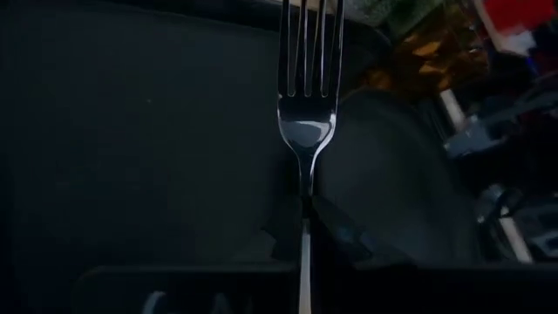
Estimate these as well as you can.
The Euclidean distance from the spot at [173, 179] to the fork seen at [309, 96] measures 11 centimetres.
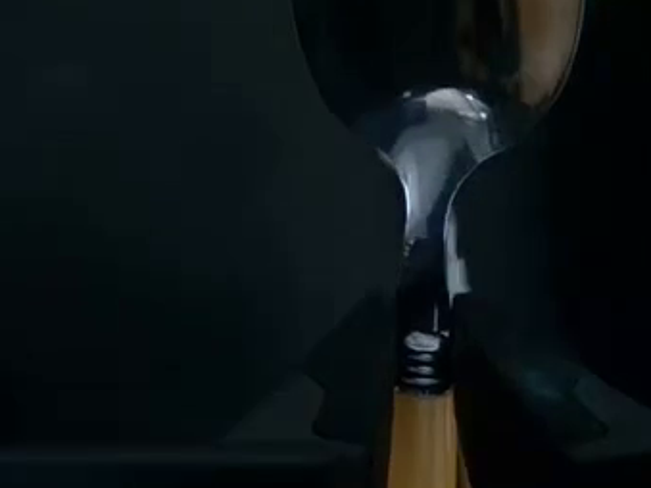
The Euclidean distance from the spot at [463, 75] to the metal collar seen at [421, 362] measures 5 centimetres.
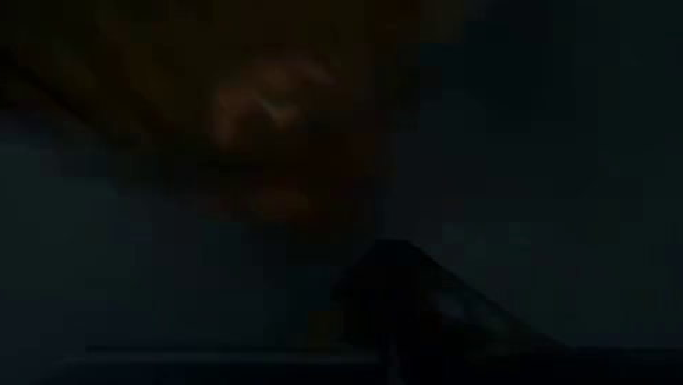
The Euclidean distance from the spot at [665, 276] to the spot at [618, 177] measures 4 centimetres.
